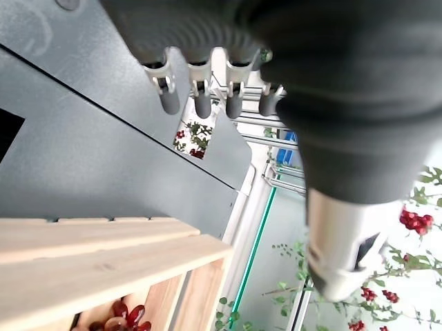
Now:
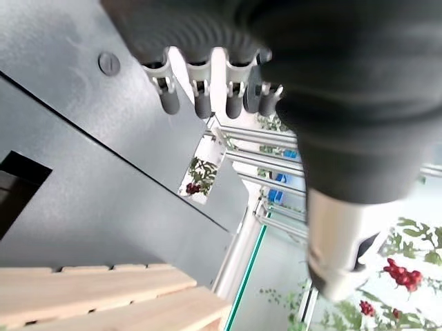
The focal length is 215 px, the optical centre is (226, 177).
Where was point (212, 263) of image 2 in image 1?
[219, 219]
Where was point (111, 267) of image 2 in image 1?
[111, 219]
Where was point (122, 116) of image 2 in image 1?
[92, 58]
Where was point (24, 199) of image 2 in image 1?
[5, 152]
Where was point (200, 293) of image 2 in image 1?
[203, 239]
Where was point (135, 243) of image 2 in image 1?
[133, 198]
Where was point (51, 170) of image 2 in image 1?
[23, 119]
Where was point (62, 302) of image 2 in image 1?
[57, 244]
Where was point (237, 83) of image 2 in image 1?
on the gripper
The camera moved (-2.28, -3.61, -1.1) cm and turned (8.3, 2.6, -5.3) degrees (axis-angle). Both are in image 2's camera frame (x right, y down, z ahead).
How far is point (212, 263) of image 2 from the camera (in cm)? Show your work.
Same point in image 1: (219, 219)
Lens distortion: small
Corrected for the turn = (219, 219) rotated by (-8.3, -2.6, 5.3) degrees = (203, 251)
Parallax in y = 251 − 263 = -12 px
Pixels from centre = 251 − 177 = 74 px
Depth = (focal length × move down − pixels from centre × move ahead) / parallax = (215 × (-3.61) − 74 × (-1.1)) / (-12) = (-776.15 − (-81.4)) / (-12) = -694.75 / (-12) = 57.9 cm
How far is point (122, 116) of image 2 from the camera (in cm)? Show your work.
Same point in image 1: (92, 58)
Lens distortion: small
Corrected for the turn = (92, 58) rotated by (-8.3, -2.6, 5.3) degrees = (98, 82)
Parallax in y = 82 − 116 = -34 px
Pixels from centre = 82 − 177 = -95 px
Depth = (focal length × move down − pixels from centre × move ahead) / parallax = (215 × (-3.61) − (-95) × (-1.1)) / (-34) = (-776.15 − 104.5) / (-34) = -880.65 / (-34) = 25.9 cm
